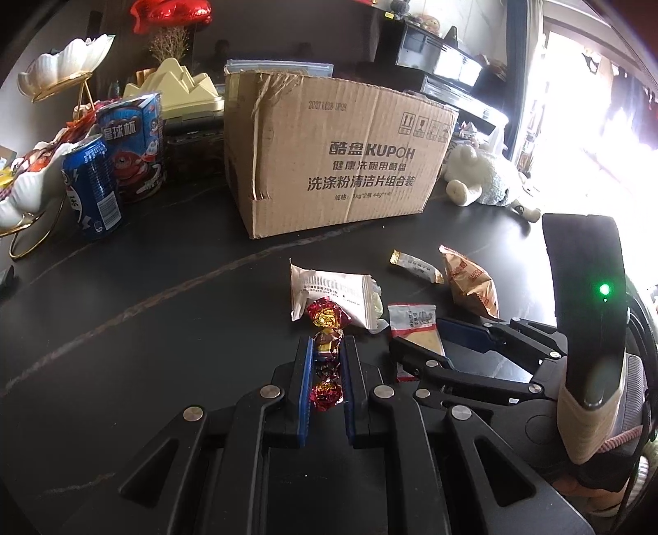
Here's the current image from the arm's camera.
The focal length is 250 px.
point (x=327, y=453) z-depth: 12.5 cm
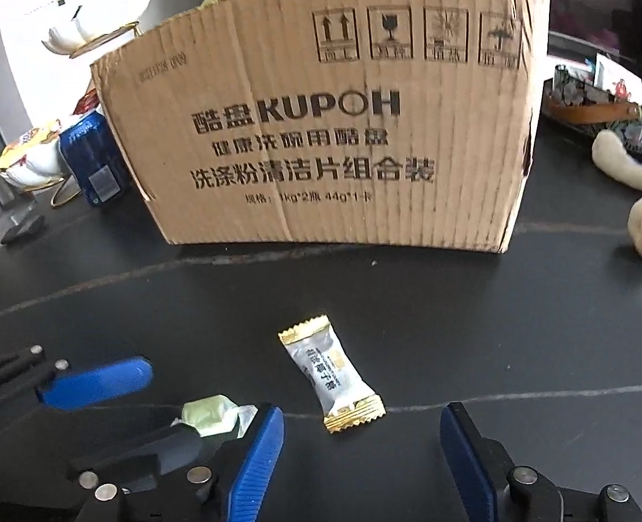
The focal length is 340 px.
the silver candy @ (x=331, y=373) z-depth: 13.9 cm
